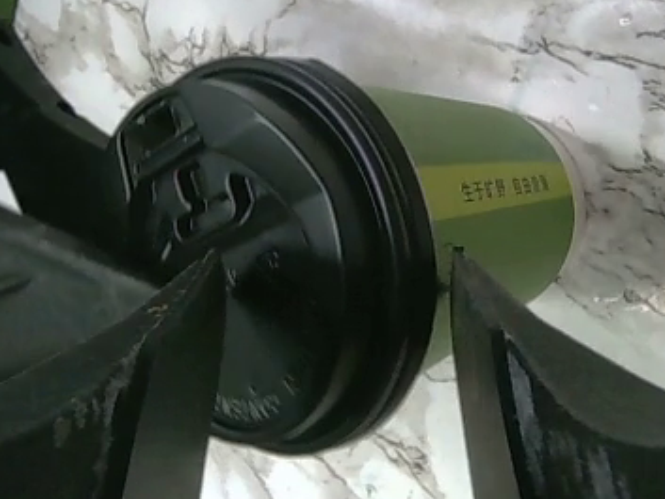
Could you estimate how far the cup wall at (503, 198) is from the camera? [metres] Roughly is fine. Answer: Close to 0.18 m.
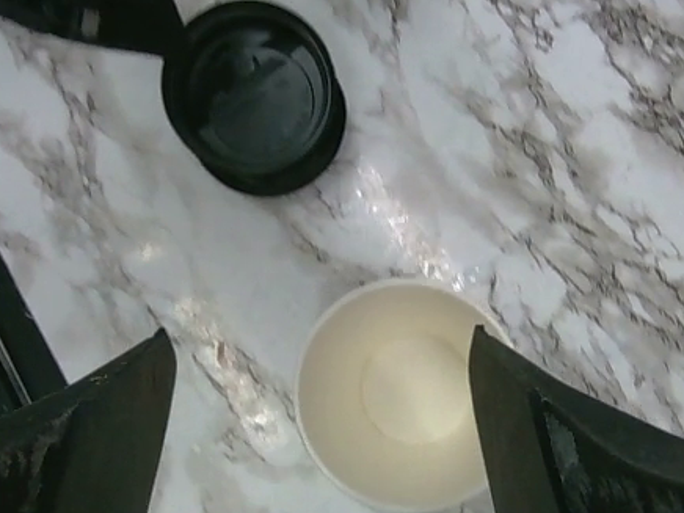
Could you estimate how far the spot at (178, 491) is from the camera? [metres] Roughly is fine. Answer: Close to 0.35 m.
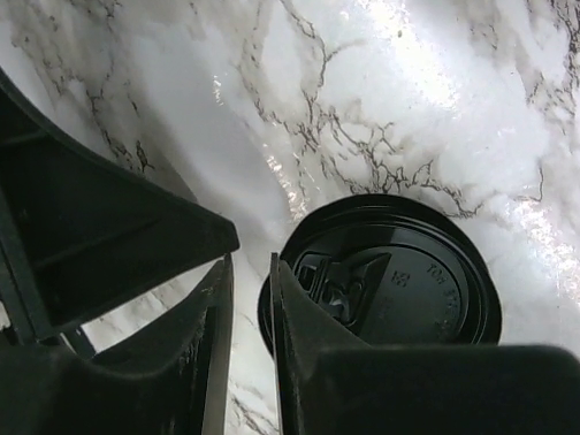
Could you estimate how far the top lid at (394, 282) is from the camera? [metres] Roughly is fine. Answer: Close to 0.19 m.
